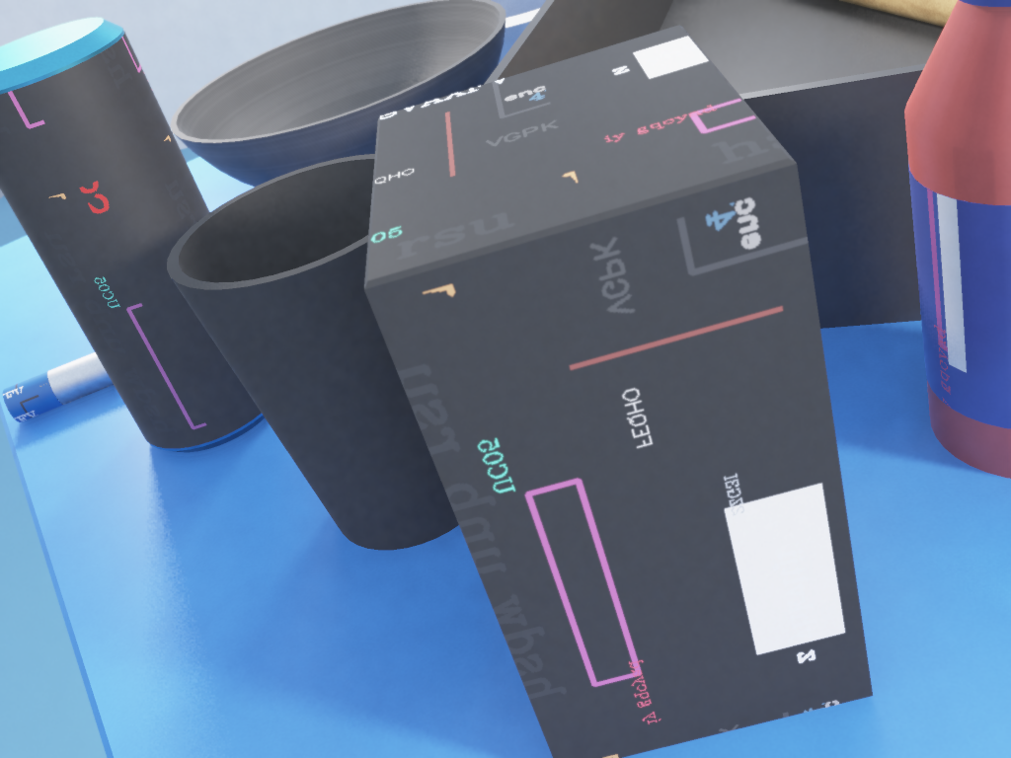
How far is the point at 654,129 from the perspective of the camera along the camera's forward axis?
0.175 metres

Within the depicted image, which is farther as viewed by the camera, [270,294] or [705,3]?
[705,3]

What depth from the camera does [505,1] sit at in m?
0.684

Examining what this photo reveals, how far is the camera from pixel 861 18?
519 millimetres

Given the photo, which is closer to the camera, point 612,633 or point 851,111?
point 612,633

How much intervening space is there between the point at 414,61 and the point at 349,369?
0.376m

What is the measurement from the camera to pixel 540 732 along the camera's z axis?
0.230 m

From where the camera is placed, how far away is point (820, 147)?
0.290m

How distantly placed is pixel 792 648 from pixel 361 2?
139.76 inches

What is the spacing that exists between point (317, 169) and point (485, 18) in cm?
28.8

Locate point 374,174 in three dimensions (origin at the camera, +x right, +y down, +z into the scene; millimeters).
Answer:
(-24, -37, 196)

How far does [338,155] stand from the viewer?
47.1 cm

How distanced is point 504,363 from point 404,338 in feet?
0.052

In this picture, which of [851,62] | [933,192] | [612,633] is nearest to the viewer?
[612,633]

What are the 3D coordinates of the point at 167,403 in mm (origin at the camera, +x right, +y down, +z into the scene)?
(-109, 8, 350)

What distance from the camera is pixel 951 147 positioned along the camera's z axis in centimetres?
21.5

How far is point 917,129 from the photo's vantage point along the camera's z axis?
8.82 inches
